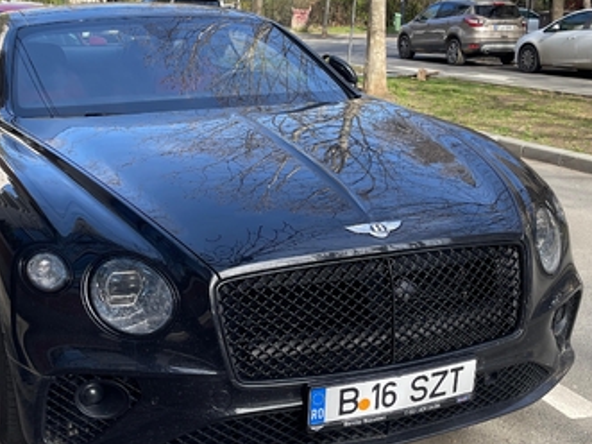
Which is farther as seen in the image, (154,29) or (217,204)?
(154,29)

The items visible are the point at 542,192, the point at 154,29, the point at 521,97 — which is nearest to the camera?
the point at 542,192

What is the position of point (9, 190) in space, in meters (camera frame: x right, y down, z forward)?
(-1.03, -0.11, 3.22)

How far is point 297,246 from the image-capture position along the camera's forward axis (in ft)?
9.16

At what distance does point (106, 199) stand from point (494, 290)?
1.32 meters

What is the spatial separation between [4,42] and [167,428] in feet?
8.23

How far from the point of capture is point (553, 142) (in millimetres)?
10319

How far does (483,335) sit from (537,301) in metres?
0.25

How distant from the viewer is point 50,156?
3400 mm

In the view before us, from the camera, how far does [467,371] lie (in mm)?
3044

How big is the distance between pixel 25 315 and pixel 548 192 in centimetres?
203

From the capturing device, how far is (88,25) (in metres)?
4.57

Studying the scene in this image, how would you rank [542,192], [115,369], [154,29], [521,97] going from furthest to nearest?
[521,97] > [154,29] > [542,192] > [115,369]

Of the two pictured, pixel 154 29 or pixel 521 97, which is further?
pixel 521 97

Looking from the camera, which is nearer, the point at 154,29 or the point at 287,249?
the point at 287,249

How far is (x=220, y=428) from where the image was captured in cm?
279

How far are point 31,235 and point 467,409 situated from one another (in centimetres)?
156

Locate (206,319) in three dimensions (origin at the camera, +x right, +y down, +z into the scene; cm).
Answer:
(-26, 29, 269)

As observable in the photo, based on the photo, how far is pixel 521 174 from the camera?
364 centimetres

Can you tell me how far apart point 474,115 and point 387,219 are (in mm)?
10029

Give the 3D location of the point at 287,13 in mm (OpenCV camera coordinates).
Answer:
(-482, -11100, 48517)

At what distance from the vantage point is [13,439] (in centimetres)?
325

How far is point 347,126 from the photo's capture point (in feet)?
12.8
